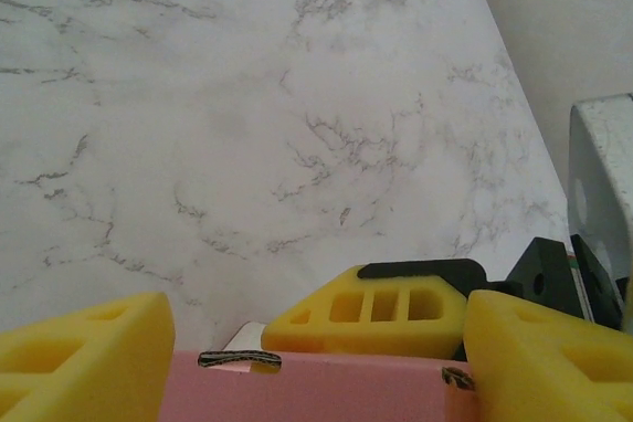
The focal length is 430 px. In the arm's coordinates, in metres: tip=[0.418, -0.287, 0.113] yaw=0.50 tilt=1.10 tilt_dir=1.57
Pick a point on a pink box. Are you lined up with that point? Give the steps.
Pink box: pixel (347, 402)
Where the gripper would land, going straight down: (134, 330)
Gap right in the image: about 0.006 m
Gap up in the image: about -0.017 m
Image right, in the arm's axes = (cos(yaw), sin(yaw)) = (cos(0.50), sin(0.50)) = (0.878, 0.479)
Image up, in the arm's axes = (-sin(yaw), cos(yaw)) = (-0.479, 0.878)
Move = gap right * image right + gap up * image up = 0.006 * (0.878, 0.479) + (-0.017) * (-0.479, 0.878) = (0.013, -0.012) m
New position = tip + move = (0.418, -0.287) + (0.013, -0.012) = (0.431, -0.299) m
Distance to move = sqrt(0.013^2 + (-0.012)^2) = 0.018 m
Lined up (within 0.02 m)? 0.018 < 0.02, so yes
